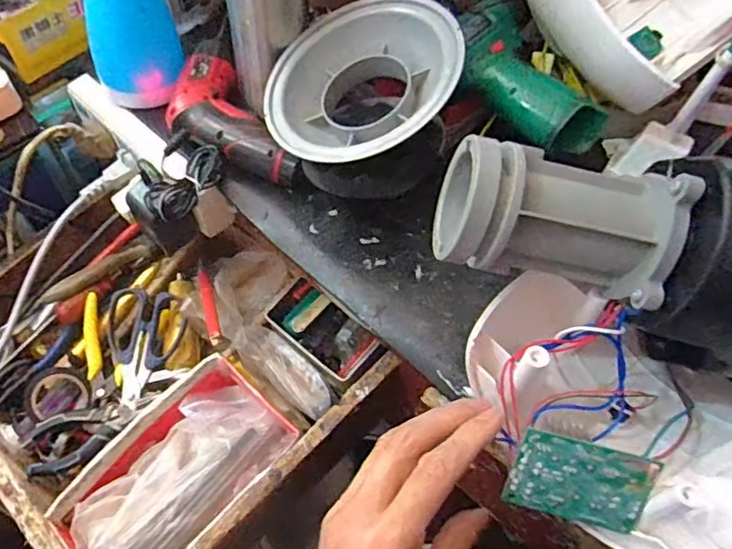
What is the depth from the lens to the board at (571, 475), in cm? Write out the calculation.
Opposite edges: (513, 464), (648, 500)
True size across the line of sight ≈ 7.5 cm
Size in pixels = √((648 − 513)² + (500 − 464)²) = 140 px
Focal length ≈ 580 px
Distance from the camera = focal length × true size ÷ size in pixels = 580 × 7.5 ÷ 140 = 31.1 cm
